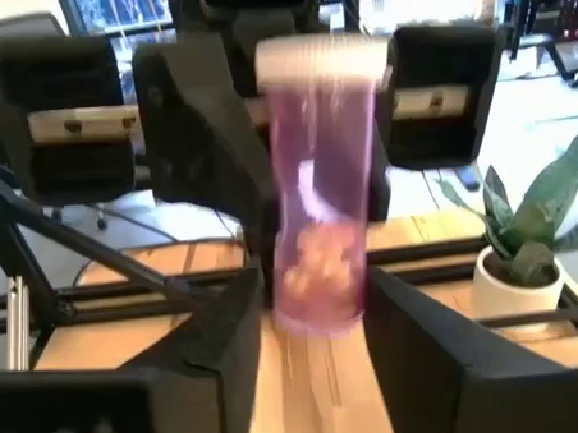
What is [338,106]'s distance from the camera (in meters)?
0.086

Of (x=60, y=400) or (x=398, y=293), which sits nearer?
(x=60, y=400)

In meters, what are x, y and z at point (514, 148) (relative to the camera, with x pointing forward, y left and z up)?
(2.743, -1.474, 0.445)

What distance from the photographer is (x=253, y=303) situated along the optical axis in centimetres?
8.5

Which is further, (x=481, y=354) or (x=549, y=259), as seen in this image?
(x=549, y=259)

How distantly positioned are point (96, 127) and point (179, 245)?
2.080 ft

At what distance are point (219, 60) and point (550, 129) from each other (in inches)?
132.67

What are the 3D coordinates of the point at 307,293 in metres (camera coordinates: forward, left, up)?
(0.098, -0.004, -0.018)

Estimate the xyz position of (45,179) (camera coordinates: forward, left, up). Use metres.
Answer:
(0.158, 0.096, 0.015)

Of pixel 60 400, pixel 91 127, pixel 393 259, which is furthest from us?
pixel 393 259

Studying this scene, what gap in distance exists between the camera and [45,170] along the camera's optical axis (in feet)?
0.517

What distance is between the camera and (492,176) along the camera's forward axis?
50.7cm

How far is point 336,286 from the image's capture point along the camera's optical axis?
0.098 metres

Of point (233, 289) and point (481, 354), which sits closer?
point (481, 354)

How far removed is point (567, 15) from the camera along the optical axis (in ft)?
6.218

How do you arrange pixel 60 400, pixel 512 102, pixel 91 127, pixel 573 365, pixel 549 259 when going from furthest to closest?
1. pixel 512 102
2. pixel 549 259
3. pixel 573 365
4. pixel 91 127
5. pixel 60 400

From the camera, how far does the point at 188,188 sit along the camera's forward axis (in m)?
0.148

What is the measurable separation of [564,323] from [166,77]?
1.897 feet

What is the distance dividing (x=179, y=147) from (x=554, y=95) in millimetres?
4015

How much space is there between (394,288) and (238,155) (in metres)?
0.050

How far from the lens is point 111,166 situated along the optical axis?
162mm

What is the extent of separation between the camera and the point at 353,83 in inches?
3.31

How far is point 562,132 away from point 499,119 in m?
0.435
